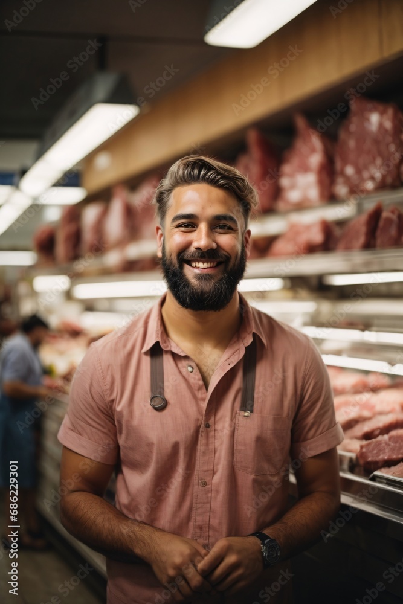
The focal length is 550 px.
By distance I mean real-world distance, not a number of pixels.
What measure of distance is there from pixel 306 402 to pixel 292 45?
2.55 meters

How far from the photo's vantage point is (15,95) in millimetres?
5855

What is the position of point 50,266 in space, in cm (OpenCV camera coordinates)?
(-198, -46, 716)

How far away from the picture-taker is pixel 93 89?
3527 mm

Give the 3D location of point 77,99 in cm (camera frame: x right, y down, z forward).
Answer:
(-88, -144, 386)

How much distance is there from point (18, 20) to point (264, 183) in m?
2.18

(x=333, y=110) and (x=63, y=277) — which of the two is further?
(x=63, y=277)

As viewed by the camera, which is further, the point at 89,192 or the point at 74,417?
the point at 89,192

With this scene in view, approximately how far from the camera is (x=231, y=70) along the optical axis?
4145 mm

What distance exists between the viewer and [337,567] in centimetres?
216

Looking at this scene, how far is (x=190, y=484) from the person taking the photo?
1771mm

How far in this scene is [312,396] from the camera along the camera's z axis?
187 centimetres

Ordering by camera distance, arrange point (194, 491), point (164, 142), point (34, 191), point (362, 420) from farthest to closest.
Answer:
point (34, 191), point (164, 142), point (362, 420), point (194, 491)

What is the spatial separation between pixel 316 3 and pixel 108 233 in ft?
10.5

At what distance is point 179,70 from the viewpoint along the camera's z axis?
510 centimetres

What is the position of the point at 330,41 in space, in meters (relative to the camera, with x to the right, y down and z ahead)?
(0.74, -1.50, 3.13)

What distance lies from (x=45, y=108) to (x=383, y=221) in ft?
15.8

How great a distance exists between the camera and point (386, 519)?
1935mm

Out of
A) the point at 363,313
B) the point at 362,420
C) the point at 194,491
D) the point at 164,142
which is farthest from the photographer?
the point at 164,142

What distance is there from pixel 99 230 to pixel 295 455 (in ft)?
14.9

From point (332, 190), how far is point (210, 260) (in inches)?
72.4

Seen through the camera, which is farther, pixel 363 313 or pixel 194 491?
pixel 363 313

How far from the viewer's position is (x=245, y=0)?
226 cm
